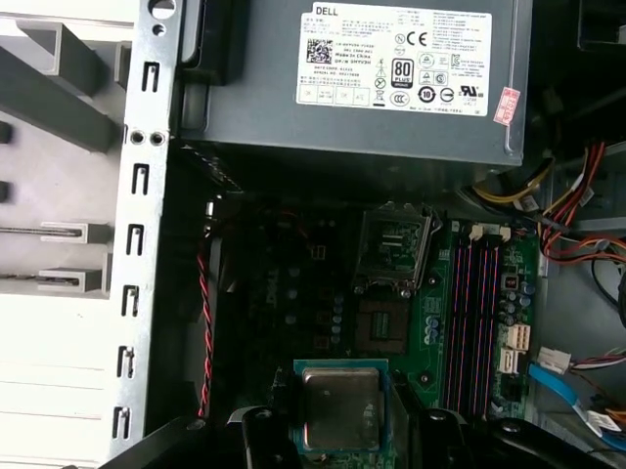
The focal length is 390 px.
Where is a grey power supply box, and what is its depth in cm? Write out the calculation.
Location: (383, 97)
Edges: (207, 98), (525, 98)
Span in pixels = 525 - 207 = 318 px
Physical span ≈ 12.8 cm
Depth = focal length * physical span / span in pixels = 390 * 12.8 / 318 = 15.7 cm
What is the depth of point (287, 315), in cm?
29.2
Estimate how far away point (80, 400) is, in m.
0.312
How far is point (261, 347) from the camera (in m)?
0.293
